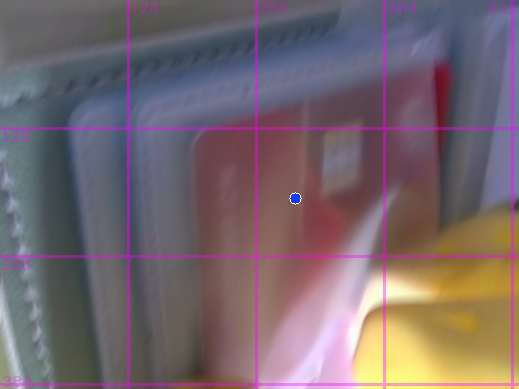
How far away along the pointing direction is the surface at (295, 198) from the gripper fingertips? 1 centimeter.
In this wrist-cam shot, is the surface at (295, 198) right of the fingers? Yes.
